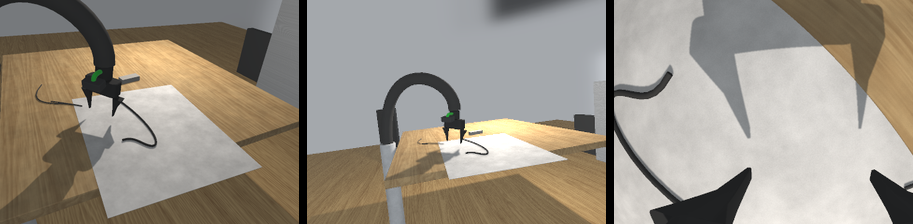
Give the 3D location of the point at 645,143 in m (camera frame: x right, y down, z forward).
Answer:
(-0.123, 0.029, 0.160)

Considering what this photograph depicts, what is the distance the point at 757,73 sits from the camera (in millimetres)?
141

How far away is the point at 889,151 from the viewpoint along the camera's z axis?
0.435ft

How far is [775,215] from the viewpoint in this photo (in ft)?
0.491

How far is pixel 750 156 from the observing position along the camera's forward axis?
0.147 m

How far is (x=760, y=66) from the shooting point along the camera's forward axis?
0.140 meters

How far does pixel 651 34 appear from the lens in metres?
0.150

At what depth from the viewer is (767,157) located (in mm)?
145

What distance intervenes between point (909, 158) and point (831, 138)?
0.287 ft

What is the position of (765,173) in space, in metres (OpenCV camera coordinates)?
(0.001, 0.052, 0.147)

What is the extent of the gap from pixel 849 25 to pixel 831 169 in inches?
4.92

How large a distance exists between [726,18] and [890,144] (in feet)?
0.596

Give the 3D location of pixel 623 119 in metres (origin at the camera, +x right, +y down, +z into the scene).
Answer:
(-0.158, 0.006, 0.162)

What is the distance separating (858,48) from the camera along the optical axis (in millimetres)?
130

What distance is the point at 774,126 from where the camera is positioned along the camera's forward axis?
0.468ft

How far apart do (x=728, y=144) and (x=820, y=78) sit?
0.091 metres
